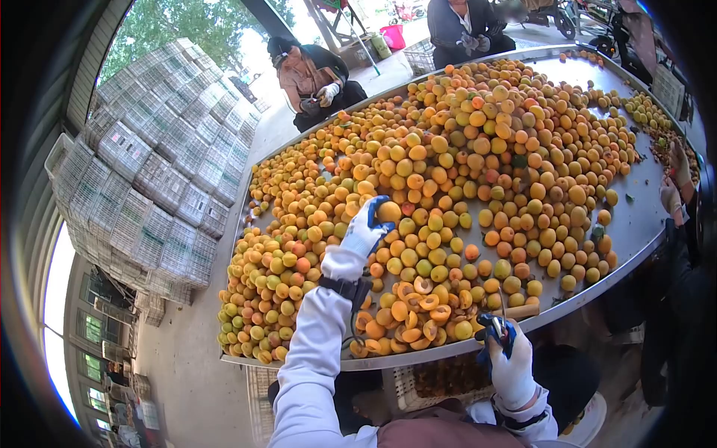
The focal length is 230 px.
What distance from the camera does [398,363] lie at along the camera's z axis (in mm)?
408

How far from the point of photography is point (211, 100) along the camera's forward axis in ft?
6.608

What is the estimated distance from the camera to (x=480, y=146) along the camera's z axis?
51.2 centimetres

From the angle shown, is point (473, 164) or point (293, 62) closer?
point (473, 164)

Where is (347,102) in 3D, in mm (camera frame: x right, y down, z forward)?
(-113, -675, 1147)

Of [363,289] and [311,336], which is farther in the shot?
[363,289]

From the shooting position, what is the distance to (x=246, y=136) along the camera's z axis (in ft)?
8.488

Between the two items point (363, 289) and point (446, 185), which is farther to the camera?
point (446, 185)

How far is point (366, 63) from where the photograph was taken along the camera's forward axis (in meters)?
2.111

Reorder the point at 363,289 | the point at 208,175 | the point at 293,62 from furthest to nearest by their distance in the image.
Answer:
1. the point at 208,175
2. the point at 293,62
3. the point at 363,289

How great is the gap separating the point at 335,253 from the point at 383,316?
0.202 m

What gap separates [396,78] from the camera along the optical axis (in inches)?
69.50

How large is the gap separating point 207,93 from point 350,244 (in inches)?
116.87

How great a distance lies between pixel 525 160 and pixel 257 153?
8.348 feet

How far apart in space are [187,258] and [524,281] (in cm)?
217.6

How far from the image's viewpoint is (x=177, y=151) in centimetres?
144.6

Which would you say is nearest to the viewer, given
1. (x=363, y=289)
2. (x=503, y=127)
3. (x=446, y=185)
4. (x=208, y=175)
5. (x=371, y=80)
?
(x=363, y=289)

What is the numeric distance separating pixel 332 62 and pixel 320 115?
34.5 centimetres

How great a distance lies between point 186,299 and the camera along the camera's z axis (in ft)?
5.319

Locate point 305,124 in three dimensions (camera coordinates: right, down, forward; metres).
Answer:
(-0.338, -0.537, 1.130)

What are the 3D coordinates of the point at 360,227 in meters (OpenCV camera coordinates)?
(-0.013, 0.007, 0.428)

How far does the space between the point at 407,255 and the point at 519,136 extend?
43.5cm

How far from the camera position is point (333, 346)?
1.179 feet
